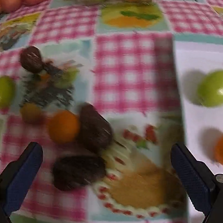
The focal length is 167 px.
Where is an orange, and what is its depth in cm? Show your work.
Pixel: (62, 125)
Edge pixels: (59, 110), (67, 143)
Span in the image = √((67 - 59)² + (143 - 110)²) = 34 px
Physical span ≈ 3.4 cm
Depth = focal length × physical span / span in the image = 167 × 3.4 / 34 = 16.7 cm
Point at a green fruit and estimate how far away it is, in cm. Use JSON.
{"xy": [215, 88], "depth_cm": 14.4}
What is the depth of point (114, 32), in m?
0.243
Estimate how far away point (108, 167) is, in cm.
16.3
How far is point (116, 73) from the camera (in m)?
0.213
